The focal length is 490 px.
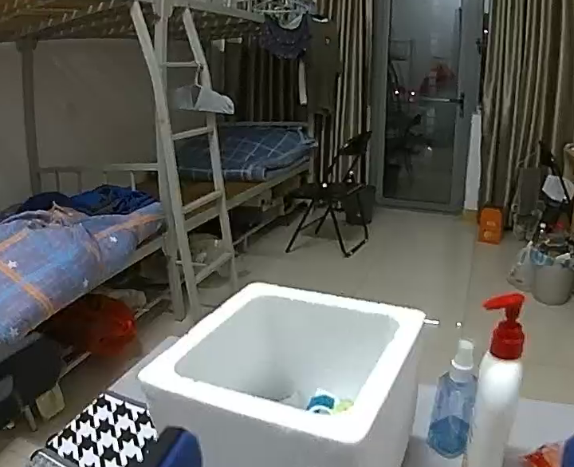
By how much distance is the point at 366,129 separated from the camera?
12.682ft

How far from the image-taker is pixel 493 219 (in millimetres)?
3202

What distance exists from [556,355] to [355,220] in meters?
1.990

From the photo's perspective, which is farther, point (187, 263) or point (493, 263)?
point (493, 263)

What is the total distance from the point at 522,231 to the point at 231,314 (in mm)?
3328

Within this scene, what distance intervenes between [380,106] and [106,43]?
2207mm

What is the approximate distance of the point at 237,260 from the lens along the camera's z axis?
3.052m

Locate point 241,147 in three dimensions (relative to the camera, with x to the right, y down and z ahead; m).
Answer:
(-0.344, -0.627, 3.536)

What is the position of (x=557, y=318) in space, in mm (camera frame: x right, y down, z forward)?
(1353, 410, 2164)

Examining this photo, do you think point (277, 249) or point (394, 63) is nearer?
point (277, 249)

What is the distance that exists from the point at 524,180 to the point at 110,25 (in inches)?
110.10

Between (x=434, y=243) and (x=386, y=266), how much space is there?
1.856 ft

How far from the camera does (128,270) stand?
262.9cm

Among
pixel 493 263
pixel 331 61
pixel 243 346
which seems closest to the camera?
pixel 243 346

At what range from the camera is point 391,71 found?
3818 millimetres

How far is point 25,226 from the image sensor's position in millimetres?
1421

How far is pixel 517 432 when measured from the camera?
45.9 cm

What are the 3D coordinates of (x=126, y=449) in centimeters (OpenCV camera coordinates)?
(-18.4, 22.4, 47.7)

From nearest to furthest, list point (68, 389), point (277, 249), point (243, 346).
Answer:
point (243, 346)
point (68, 389)
point (277, 249)

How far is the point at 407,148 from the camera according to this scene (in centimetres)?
394.1

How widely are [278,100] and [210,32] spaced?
962 mm

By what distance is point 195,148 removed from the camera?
11.291 feet

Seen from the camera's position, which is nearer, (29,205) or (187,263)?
(187,263)
